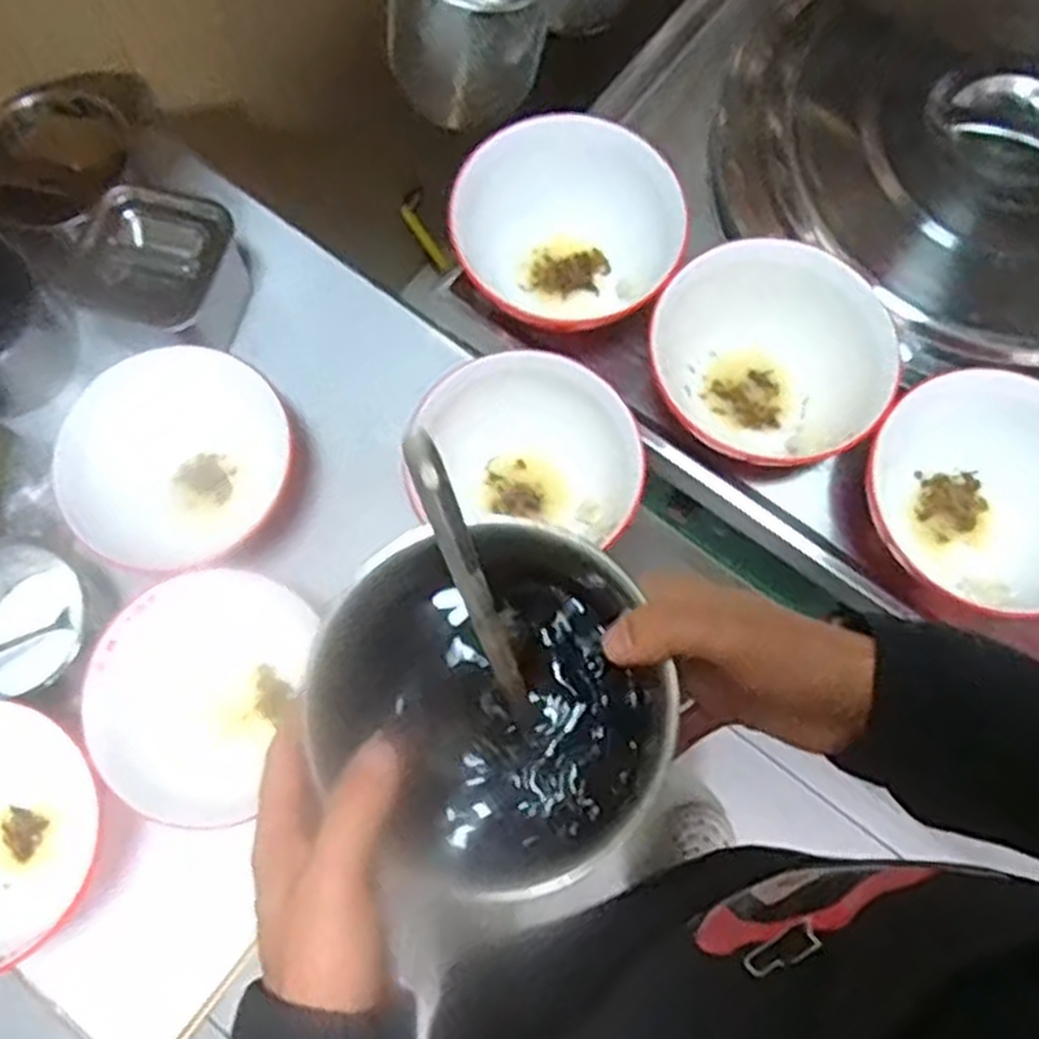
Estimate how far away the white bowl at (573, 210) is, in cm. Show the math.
Opposite edges: (447, 222), (688, 222)
True size ≈ 18.6 cm
Size in pixels = 688 − 447 = 241 px
Focal length ≈ 920 px
Distance from the camera = focal length × true size / size in pixels = 920 × 18.6 / 241 = 71.0 cm
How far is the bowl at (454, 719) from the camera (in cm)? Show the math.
Opposite edges: (490, 522), (490, 902)
True size ≈ 17.4 cm
Size in pixels = 902 − 522 = 380 px
Distance from the camera = focal length × true size / size in pixels = 920 × 17.4 / 380 = 42.1 cm
